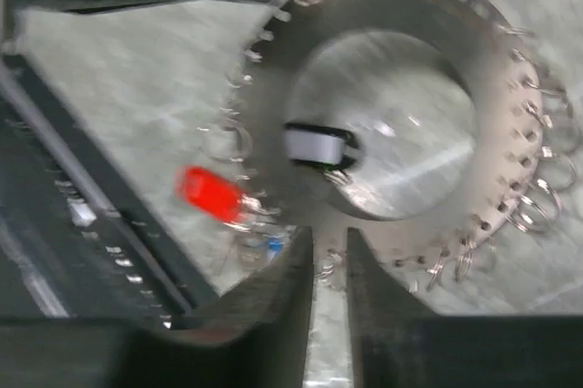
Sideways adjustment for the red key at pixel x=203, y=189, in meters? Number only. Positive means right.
-0.075

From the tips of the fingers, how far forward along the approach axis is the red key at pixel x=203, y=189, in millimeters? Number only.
82

